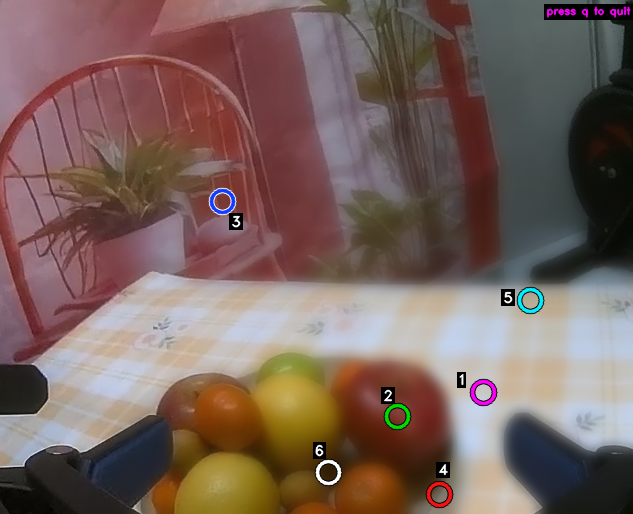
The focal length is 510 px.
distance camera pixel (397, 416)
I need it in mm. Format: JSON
{"answer_mm": 253}
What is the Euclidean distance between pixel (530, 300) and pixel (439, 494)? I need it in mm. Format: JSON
{"answer_mm": 241}
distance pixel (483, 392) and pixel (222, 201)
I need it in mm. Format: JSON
{"answer_mm": 543}
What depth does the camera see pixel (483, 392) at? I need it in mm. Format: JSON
{"answer_mm": 327}
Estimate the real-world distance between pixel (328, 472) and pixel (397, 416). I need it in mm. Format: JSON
{"answer_mm": 69}
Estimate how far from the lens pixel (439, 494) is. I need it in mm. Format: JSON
{"answer_mm": 230}
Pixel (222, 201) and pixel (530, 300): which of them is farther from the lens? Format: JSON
{"answer": "pixel (222, 201)"}
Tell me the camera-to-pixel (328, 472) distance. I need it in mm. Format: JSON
{"answer_mm": 289}
